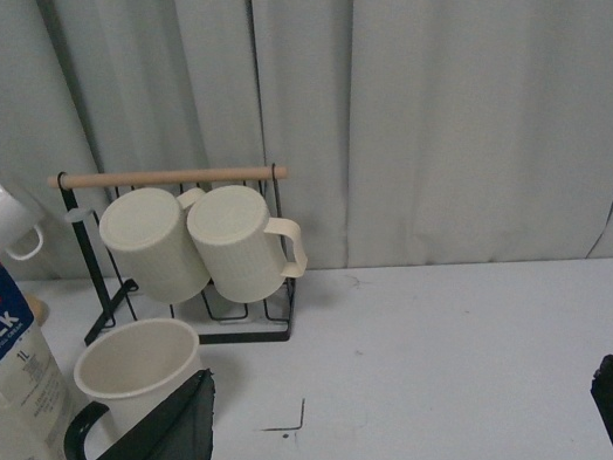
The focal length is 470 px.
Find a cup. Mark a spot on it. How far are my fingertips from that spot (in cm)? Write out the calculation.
Where the fingertips would meet: pixel (384, 372), depth ≈ 10.0 cm
Cup: pixel (137, 369), depth ≈ 42.4 cm
Ahead = object depth − fingertip depth = 42.4 − 10.0 = 32.4 cm
Right of the fingertips ≈ -20.0 cm
Down from the fingertips ≈ 7.0 cm
Total distance = √(ahead² + right² + down²) = √(32.4² + (-20.0)² + 7.0²) = 38.7 cm
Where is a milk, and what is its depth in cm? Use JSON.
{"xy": [9, 373], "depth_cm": 33.4}
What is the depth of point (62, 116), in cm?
50.3
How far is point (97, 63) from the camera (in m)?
0.483
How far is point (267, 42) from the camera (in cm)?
46.0
